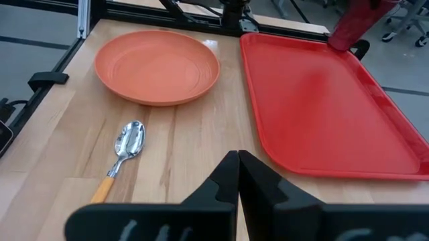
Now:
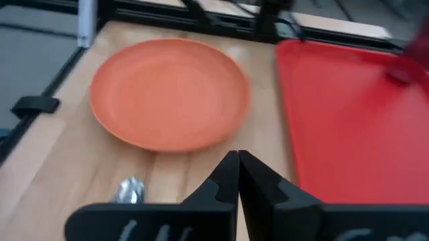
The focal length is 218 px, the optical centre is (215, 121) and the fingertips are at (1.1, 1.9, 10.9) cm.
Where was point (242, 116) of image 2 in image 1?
[214, 82]
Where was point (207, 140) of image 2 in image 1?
[188, 97]
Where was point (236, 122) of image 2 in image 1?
[210, 86]
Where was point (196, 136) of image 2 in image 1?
[180, 96]
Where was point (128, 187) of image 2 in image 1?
[131, 129]
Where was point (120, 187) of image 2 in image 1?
[124, 130]
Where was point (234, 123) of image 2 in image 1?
[208, 87]
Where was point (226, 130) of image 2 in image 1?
[202, 91]
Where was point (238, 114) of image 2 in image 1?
[211, 81]
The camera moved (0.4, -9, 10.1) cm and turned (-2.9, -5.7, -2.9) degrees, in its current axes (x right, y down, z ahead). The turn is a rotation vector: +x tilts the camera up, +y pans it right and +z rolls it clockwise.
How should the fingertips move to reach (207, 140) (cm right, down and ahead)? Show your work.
Same point in image 1: (188, 97)
Lens distortion: small
With the camera's turn undone = (188, 97) rotated by (2.9, 5.7, 2.9) degrees = (211, 85)
Shift in y = 85 - 140 = -55 px
Pixels from centre = 85 - 121 = -36 px
Depth = (focal length * move down - pixels from centre * move ahead) / shift = (218 * (-9) - (-36) * 10.1) / (-55) = (-1962 - (-363.6)) / (-55) = -1598.4 / (-55) = 29.1 cm
Right of the camera = (x - centre x) * depth / focal length = (207 - 215) * 29.1 / 218 = -1.1 cm
Down from the camera = (y - centre y) * depth / focal length = (140 - 121) * 29.1 / 218 = 2.5 cm
Offset = (right, down, depth) - fingertips = (-1.1, 2.5, 29.1) - (1.1, 1.9, 10.9) = (-2.2, 0.6, 18.2) cm
Would closing now pinch that exact spot? no
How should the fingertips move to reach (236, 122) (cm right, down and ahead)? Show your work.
Same point in image 1: (210, 86)
Lens distortion: small
With the camera's turn undone = (210, 86) rotated by (2.9, 5.7, 2.9) degrees = (234, 75)
Shift in y = 75 - 122 = -47 px
Pixels from centre = 75 - 121 = -46 px
Depth = (focal length * move down - pixels from centre * move ahead) / shift = (218 * (-9) - (-46) * 10.1) / (-47) = (-1962 - (-464.6)) / (-47) = -1497.4 / (-47) = 31.9 cm
Right of the camera ≈ 3.0 cm
Down from the camera ≈ 0.0 cm
Offset = (right, down, depth) - fingertips = (3.0, 0.0, 31.9) - (1.1, 1.9, 10.9) = (1.9, -1.9, 21.0) cm
Would closing now pinch that exact spot? no
